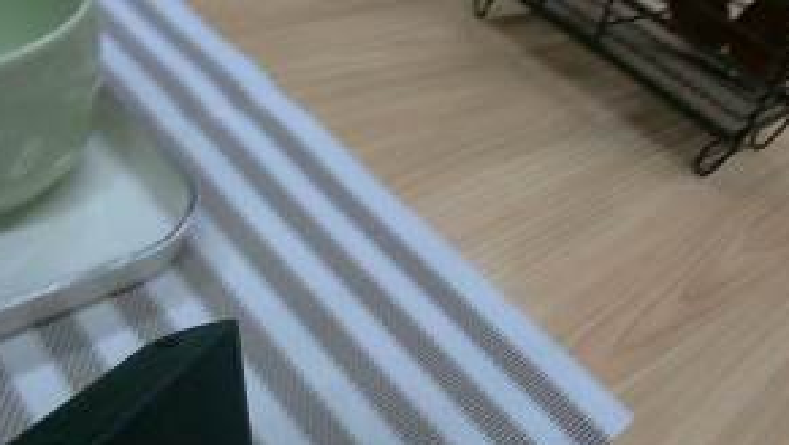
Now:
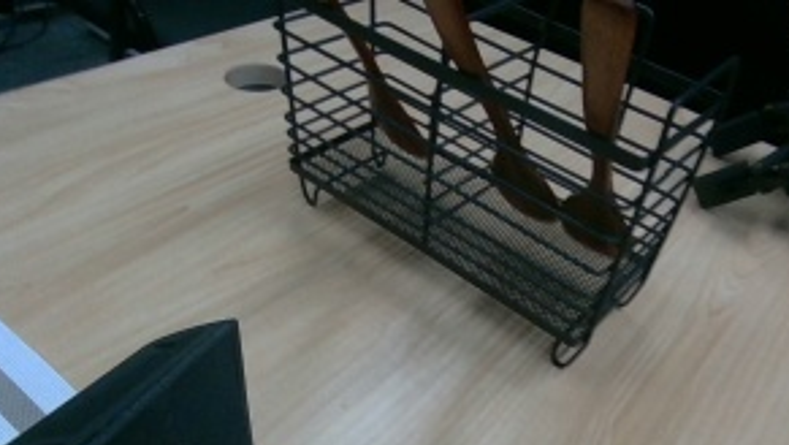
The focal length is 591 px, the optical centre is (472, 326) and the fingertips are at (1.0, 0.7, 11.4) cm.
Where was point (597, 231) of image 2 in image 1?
[769, 43]
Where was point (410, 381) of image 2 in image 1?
[566, 153]
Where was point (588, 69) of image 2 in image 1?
out of view
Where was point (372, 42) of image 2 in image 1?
out of view
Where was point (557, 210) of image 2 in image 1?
[731, 21]
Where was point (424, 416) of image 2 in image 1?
[578, 178]
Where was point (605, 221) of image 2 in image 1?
[782, 26]
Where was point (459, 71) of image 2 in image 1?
out of view
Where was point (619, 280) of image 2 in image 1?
[764, 119]
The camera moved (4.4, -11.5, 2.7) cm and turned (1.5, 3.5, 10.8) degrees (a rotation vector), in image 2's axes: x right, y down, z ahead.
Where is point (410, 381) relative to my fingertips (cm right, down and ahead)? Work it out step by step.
In image 1: (566, 153)
Lens distortion: small
With the camera's turn undone = (566, 153) rotated by (-1.5, -3.5, -10.8) degrees = (497, 160)
Shift in y = 160 - 381 = -221 px
Pixels from centre = 160 - 326 = -166 px
Depth = (focal length * move down - pixels from centre * move ahead) / shift = (591 * (-11.5) - (-166) * 2.7) / (-221) = (-6796.5 - (-448.2)) / (-221) = -6348.3 / (-221) = 28.7 cm
Right of the camera = (x - centre x) * depth / focal length = (410 - 472) * 28.7 / 591 = -3.0 cm
Down from the camera = (y - centre y) * depth / focal length = (381 - 326) * 28.7 / 591 = 2.7 cm
From the fingertips = (right, down, depth) - fingertips = (-3.0, 2.7, 28.7) - (1.0, 0.7, 11.4) = (-4.0, 2.0, 17.3) cm
Is that point where the fingertips would close? no
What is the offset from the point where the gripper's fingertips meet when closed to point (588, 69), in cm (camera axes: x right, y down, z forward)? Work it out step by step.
In image 1: out of view, so can't triangulate
Estimated depth: about 17.7 cm
Right of the camera = (x - centre x) * depth / focal length = (588 - 472) * 17.7 / 591 = 3.5 cm
Down from the camera = (y - centre y) * depth / focal length = (69 - 326) * 17.7 / 591 = -7.7 cm
From the fingertips = (right, down, depth) - fingertips = (3.5, -7.7, 17.7) - (1.0, 0.7, 11.4) = (2.5, -8.4, 6.3) cm
Is that point where the fingertips would close? no
